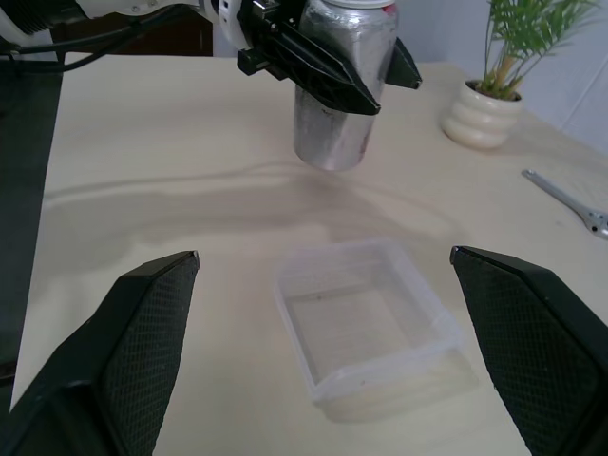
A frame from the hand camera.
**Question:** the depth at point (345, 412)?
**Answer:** 0.242 m

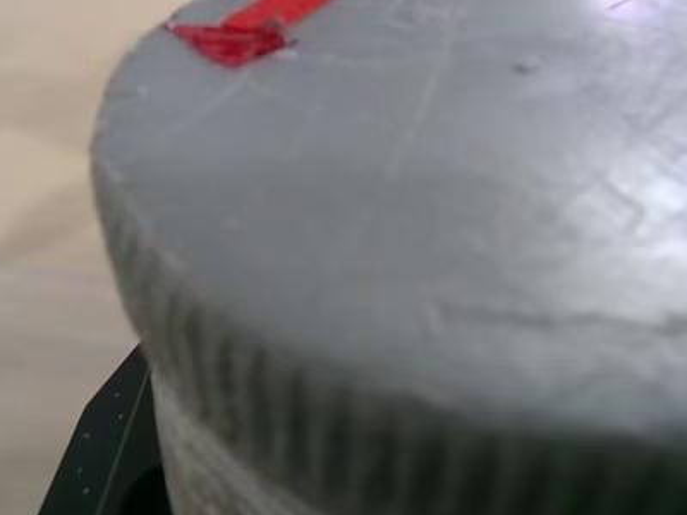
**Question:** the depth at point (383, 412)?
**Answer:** 0.056 m

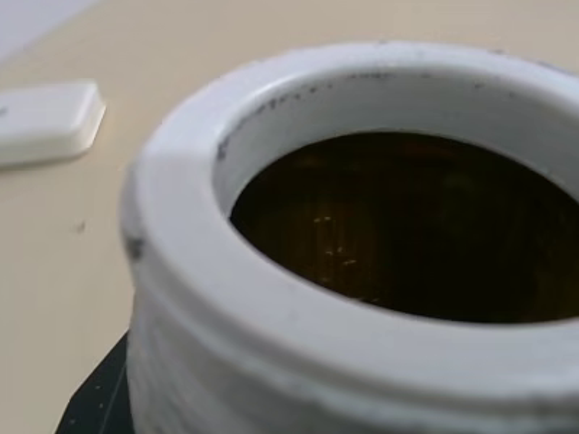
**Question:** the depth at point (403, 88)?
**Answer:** 0.066 m

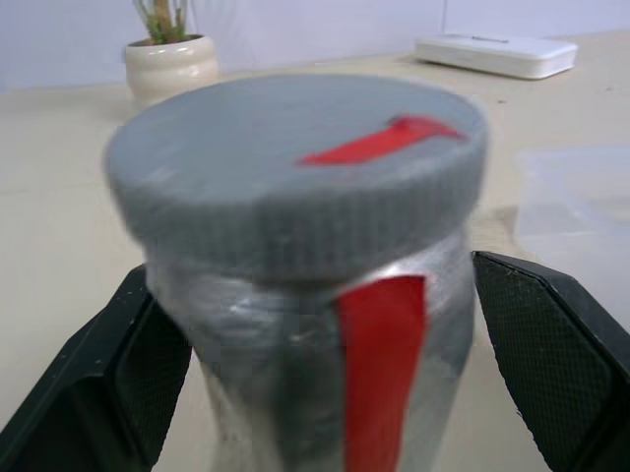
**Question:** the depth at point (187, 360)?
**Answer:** 0.080 m

